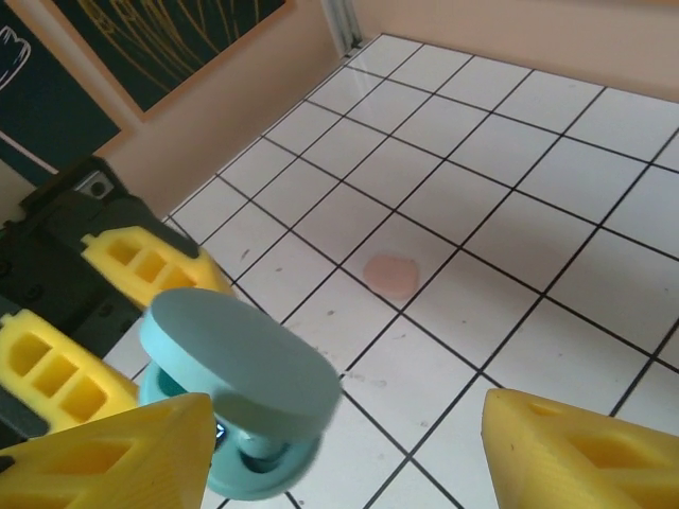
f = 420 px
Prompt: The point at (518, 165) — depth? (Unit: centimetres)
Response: The point at (518, 165) lies at roughly 50.3 centimetres from the camera.

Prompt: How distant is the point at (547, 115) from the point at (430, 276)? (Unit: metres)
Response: The point at (430, 276) and the point at (547, 115) sit about 0.274 metres from each other.

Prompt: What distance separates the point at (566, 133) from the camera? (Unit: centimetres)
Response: From where the picture was taken, the point at (566, 133) is about 50.8 centimetres away.

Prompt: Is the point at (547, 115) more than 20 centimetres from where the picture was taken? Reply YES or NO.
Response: YES

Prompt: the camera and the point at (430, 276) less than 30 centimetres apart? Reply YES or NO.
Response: NO

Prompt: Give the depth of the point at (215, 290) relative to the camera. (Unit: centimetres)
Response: From where the picture was taken, the point at (215, 290) is about 14.4 centimetres away.

